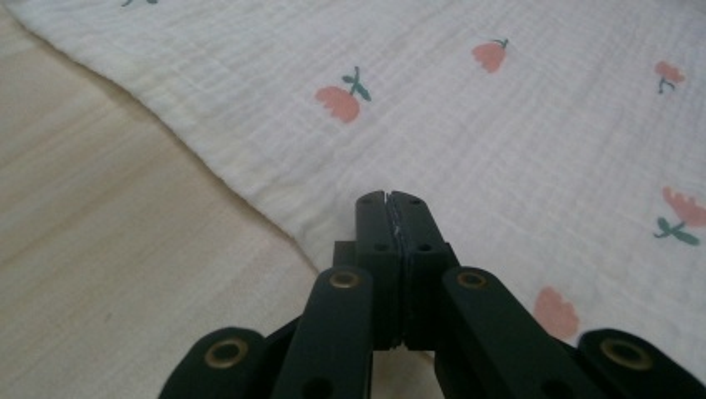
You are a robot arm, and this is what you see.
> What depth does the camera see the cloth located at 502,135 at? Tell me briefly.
Approximately 14.5 centimeters.
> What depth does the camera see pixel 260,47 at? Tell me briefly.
Approximately 14.8 centimeters.
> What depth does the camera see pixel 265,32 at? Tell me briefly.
Approximately 15.2 centimeters.
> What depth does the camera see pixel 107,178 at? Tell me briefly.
Approximately 11.2 centimeters.
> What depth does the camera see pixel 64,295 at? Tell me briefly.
Approximately 9.5 centimeters.
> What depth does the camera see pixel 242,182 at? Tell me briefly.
Approximately 11.8 centimeters.
